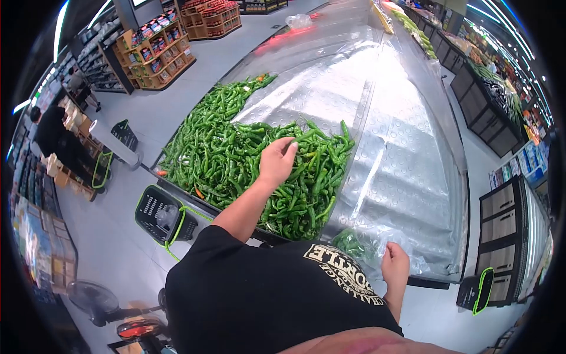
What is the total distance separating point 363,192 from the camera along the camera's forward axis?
564 mm

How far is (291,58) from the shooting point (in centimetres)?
73.2

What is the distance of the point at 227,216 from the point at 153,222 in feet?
4.579

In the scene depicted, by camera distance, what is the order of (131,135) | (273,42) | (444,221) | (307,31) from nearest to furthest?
(444,221)
(307,31)
(273,42)
(131,135)

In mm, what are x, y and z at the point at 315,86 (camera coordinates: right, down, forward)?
(104, -304, 566)

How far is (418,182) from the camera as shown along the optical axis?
520mm

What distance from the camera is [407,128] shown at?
1.689 ft

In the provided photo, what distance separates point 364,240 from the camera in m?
0.466

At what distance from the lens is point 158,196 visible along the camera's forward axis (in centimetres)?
136.1

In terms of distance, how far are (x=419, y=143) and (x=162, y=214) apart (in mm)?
1769

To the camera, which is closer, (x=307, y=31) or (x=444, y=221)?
(x=444, y=221)

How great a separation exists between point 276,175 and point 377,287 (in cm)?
53.4

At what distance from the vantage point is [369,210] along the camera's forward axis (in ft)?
1.850

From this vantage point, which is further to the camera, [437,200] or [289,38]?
[289,38]

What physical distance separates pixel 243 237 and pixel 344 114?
0.480 meters

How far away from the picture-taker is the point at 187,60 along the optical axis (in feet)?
7.879

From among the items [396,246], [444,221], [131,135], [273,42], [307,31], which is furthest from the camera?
[131,135]

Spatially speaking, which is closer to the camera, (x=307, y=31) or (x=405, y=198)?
(x=405, y=198)

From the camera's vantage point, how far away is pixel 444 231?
495 mm

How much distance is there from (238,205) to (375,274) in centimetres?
46.6

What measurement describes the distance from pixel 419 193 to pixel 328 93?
47.7 centimetres

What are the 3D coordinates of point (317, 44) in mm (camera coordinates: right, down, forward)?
(152, -609, 678)

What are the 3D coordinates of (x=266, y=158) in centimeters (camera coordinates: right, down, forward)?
(-4.7, -4.0, 45.1)
